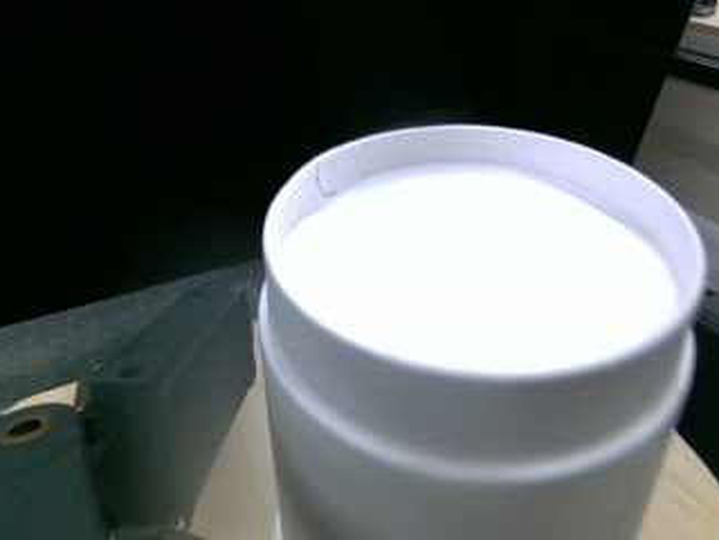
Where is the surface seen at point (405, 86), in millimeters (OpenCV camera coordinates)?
(100, -391, 1034)

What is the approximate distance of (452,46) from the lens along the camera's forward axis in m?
1.000

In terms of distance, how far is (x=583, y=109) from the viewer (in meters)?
1.114

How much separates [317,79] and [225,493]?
2.745 ft

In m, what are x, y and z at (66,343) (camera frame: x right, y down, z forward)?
(-0.849, 0.212, 1.488)

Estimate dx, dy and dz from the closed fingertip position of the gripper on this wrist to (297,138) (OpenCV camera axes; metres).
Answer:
(-0.150, -0.294, 0.968)

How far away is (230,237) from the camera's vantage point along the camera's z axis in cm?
121.7

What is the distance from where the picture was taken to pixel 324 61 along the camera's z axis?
0.992 metres

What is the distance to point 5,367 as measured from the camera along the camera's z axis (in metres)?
1.432

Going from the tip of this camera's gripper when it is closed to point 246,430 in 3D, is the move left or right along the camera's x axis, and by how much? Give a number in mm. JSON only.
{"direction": "left", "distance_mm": 118}

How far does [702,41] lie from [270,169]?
1.147 metres

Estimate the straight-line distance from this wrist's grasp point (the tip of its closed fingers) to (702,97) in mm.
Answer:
1564

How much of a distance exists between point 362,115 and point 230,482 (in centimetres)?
83.3

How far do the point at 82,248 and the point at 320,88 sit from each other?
2.213 ft

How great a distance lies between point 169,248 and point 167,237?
3.2cm

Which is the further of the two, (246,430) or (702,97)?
(702,97)

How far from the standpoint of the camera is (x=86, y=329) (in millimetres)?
1521

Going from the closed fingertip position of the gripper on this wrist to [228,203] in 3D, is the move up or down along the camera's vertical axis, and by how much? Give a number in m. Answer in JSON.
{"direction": "up", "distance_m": 0.161}

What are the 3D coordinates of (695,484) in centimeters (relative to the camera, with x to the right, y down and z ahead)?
(27.0, 17.3, 36.9)

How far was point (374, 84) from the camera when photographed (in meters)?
1.025

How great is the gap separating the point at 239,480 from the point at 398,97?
0.856m

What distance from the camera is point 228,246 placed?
1.232 metres

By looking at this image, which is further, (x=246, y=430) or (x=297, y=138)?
(x=297, y=138)

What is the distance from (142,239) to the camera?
3.928 ft
